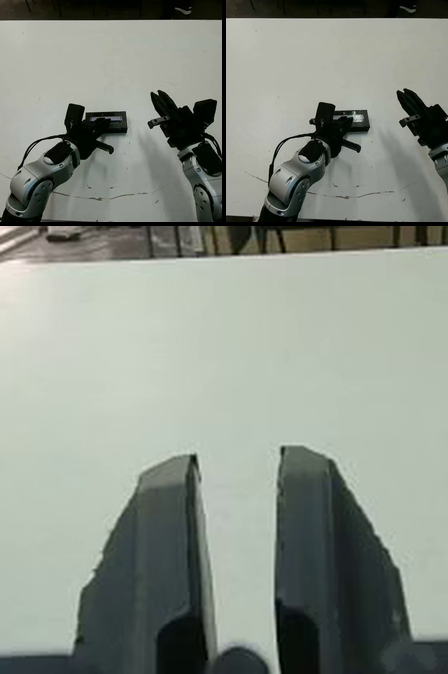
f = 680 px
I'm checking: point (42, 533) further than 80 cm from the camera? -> Nope.
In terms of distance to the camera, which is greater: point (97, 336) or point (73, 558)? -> point (97, 336)
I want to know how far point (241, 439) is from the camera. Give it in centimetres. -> 36.4
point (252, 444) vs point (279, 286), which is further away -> point (279, 286)
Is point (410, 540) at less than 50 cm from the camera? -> Yep.
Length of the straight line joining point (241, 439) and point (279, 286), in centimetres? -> 25.5
